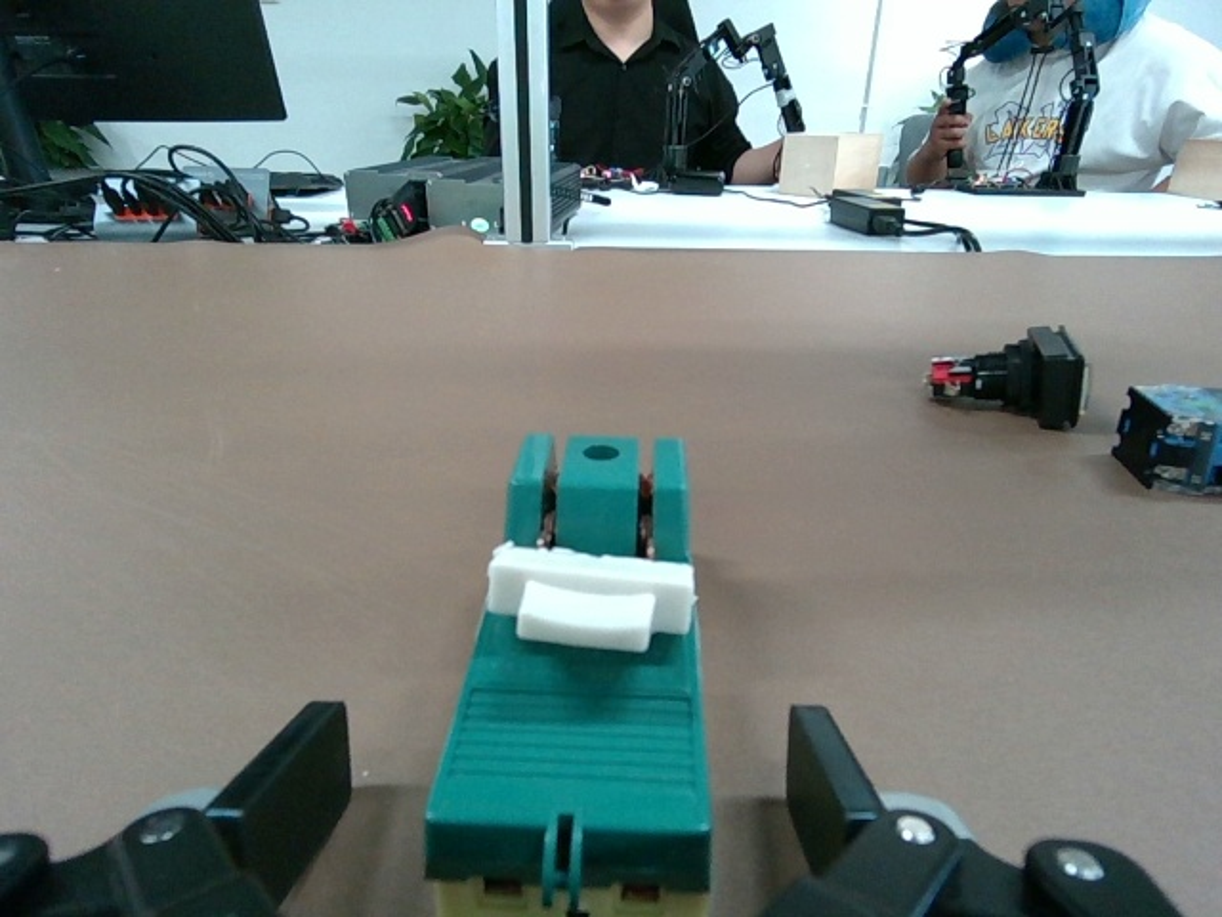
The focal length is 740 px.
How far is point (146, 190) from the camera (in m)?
0.699
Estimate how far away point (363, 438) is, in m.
0.301
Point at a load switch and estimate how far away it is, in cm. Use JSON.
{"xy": [573, 736], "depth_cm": 12.4}
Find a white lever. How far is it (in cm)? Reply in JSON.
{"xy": [589, 597], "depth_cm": 13.6}
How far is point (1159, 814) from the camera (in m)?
0.148
